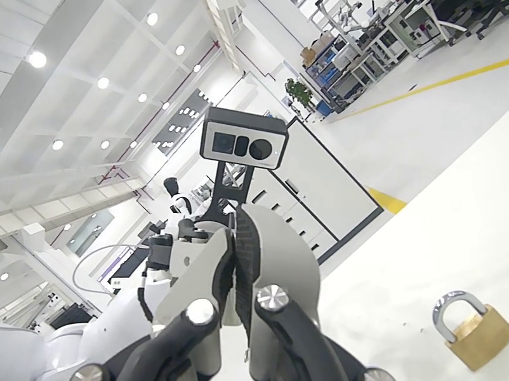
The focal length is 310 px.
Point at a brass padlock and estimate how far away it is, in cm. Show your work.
Pixel: (484, 333)
Edge pixels: (448, 346), (490, 305)
Span in pixels = √((490 − 448)² + (346 − 305)²) = 59 px
Actual span ≈ 4.4 cm
Depth = focal length × actual span / span in pixels = 310 × 4.4 / 59 = 23.1 cm
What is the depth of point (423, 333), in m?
0.286
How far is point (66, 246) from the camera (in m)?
5.715
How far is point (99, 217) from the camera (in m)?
5.786
